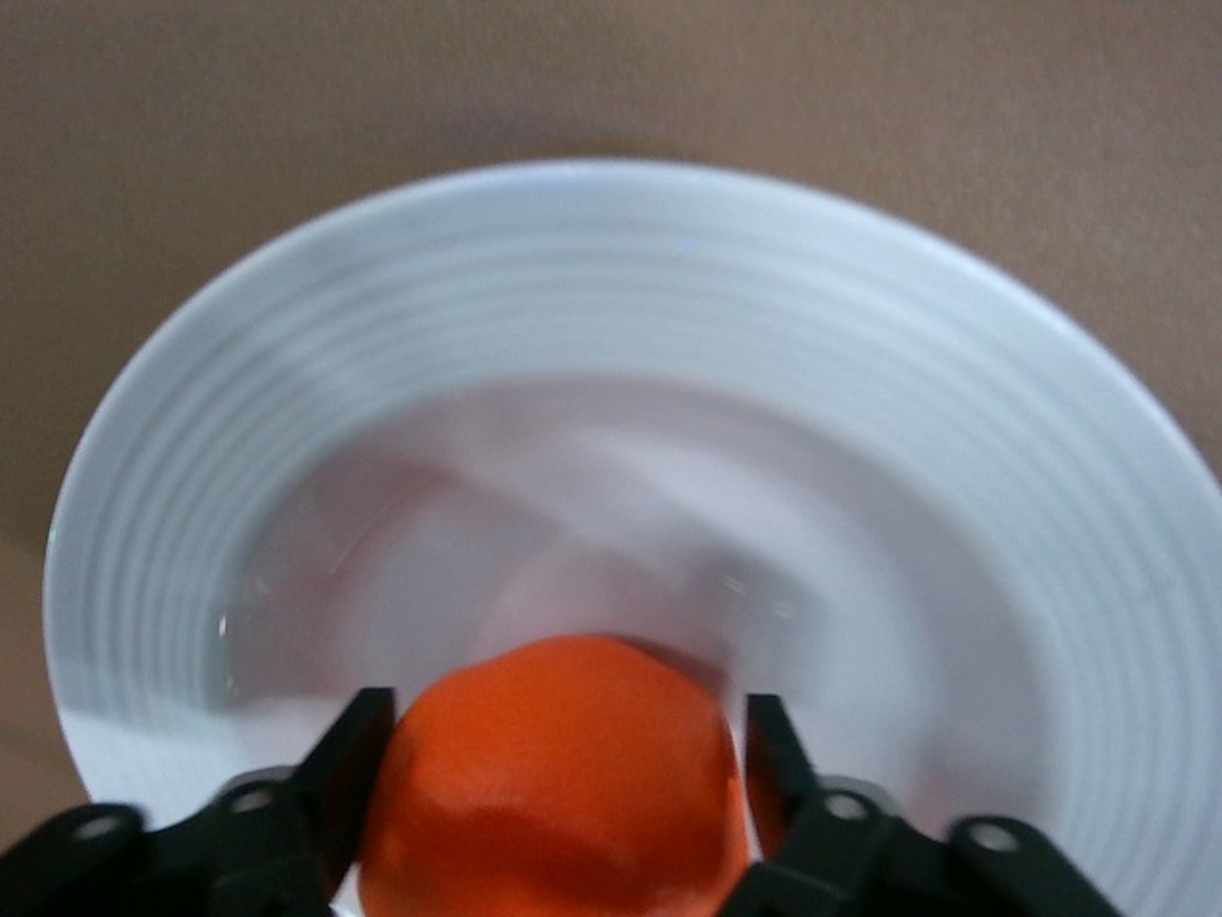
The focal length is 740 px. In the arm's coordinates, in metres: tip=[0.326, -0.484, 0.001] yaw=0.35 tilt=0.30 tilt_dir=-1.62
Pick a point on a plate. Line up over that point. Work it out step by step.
Plate: at (629, 287)
Spot straight below the gripper: (570, 746)
Offset right in the picture ≈ 0.016 m
Offset up in the picture ≈ 0.102 m
Picture right, in the arm's axes = (cos(yaw), sin(yaw)) = (cos(0.35), sin(0.35)) = (0.939, 0.343)
Picture up, in the arm's axes = (-sin(yaw), cos(yaw)) = (-0.343, 0.939)
Move = offset right × picture right + offset up × picture up = 0.016 × (0.939, 0.343) + 0.102 × (-0.343, 0.939) = (-0.020, 0.101) m
Target = tip + move = (0.326, -0.484) + (-0.020, 0.101) = (0.306, -0.383) m
Distance to move = √((-0.020)² + 0.101²) = 0.103 m
Lined up to begin with (within 0.02 m)? 0.103 ≥ 0.02, so no
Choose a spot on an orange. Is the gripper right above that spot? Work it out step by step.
Orange: at (552, 782)
Spot straight below the gripper: (570, 746)
Offset right in the picture ≈ 0.005 m, ignoring height (the point only appears left of the landing spot because of the viewpoint)
Offset up in the picture ≈ 0.029 m, ignoring height (the point only appears below the landing spot because of the viewpoint)
Picture right, in the arm's axes = (cos(yaw), sin(yaw)) = (cos(0.35), sin(0.35)) = (0.939, 0.343)
Picture up, in the arm's axes = (-sin(yaw), cos(yaw)) = (-0.343, 0.939)
Move = offset right × picture right + offset up × picture up = 0.005 × (0.939, 0.343) + 0.029 × (-0.343, 0.939) = (-0.005, 0.029) m
Target = tip + move = (0.326, -0.484) + (-0.005, 0.029) = (0.321, -0.455) m
Distance to move = √((-0.005)² + 0.029²) = 0.029 m
Lined up (within 0.02 m)? 0.029 ≥ 0.02, so no
